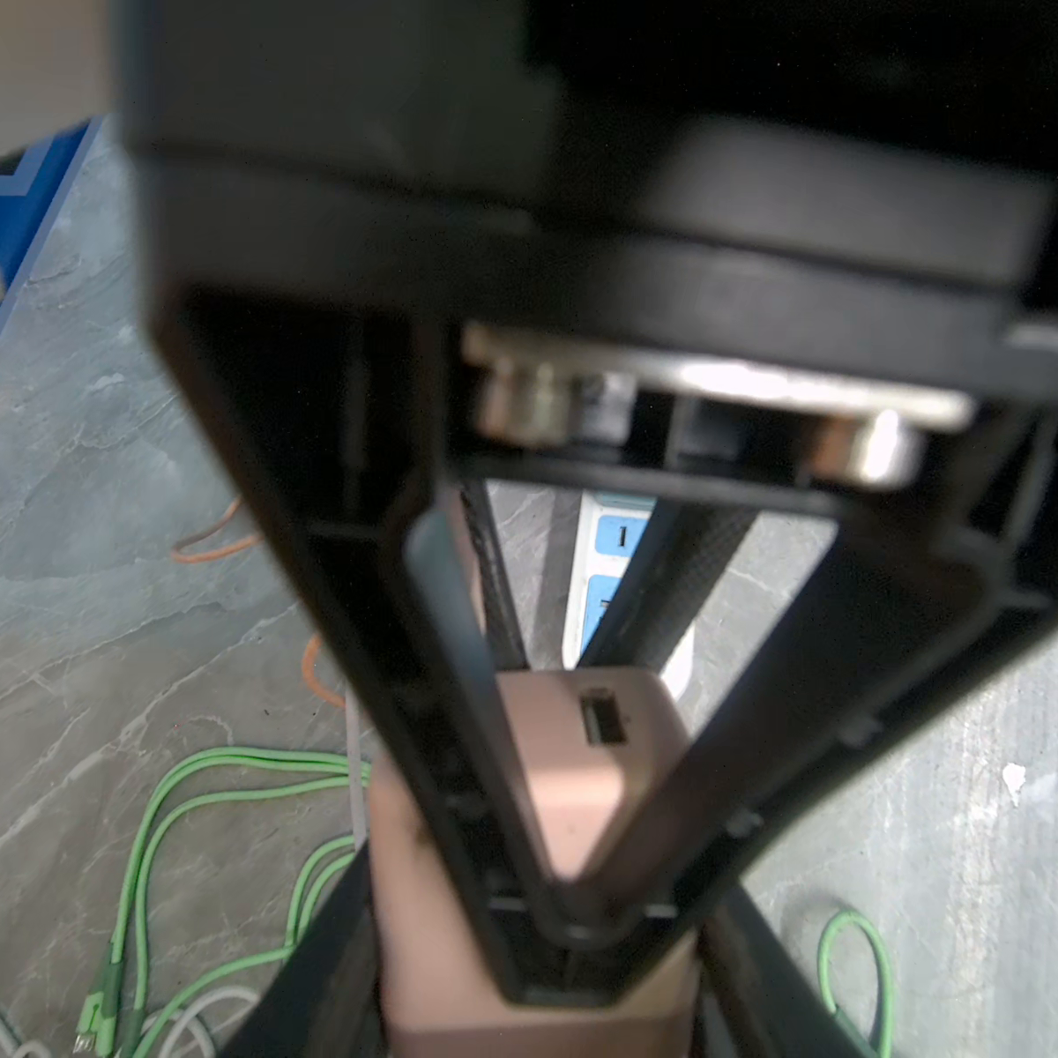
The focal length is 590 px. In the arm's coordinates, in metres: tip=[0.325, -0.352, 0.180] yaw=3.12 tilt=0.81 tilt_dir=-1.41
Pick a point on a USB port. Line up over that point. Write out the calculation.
USB port: at (602, 718)
Going straight down, the gripper lands at: (544, 853)
Gap right in the image ~ 0.013 m
Gap up in the image ~ 0.018 m
Image right, in the arm's axes = (cos(yaw), sin(yaw)) = (cos(3.12), sin(3.12)) = (-1.000, 0.022)
Image up, in the arm's axes = (-sin(yaw), cos(yaw)) = (-0.022, -1.000)
Move = gap right * image right + gap up * image up = 0.013 * (-1.000, 0.022) + 0.018 * (-0.022, -1.000) = (-0.013, -0.018) m
Goal = tip + move = (0.325, -0.352) + (-0.013, -0.018) = (0.312, -0.370) m
Distance to move = sqrt((-0.013)**2 + (-0.018)**2) = 0.022 m
Already lined up (within 0.02 m)? 0.022 >= 0.02, so no
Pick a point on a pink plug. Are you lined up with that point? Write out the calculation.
Pink plug: at (584, 805)
Going straight down, the gripper lands at: (544, 853)
Gap right in the image ~ 0.011 m
Gap up in the image ~ 0.009 m
Image right, in the arm's axes = (cos(yaw), sin(yaw)) = (cos(3.12), sin(3.12)) = (-1.000, 0.022)
Image up, in the arm's axes = (-sin(yaw), cos(yaw)) = (-0.022, -1.000)
Move = gap right * image right + gap up * image up = 0.011 * (-1.000, 0.022) + 0.009 * (-0.022, -1.000) = (-0.011, -0.009) m
Goal = tip + move = (0.325, -0.352) + (-0.011, -0.009) = (0.314, -0.361) m
Distance to move = sqrt((-0.011)**2 + (-0.009)**2) = 0.014 m
Lined up (within 0.02 m)? 0.014 < 0.02, so yes
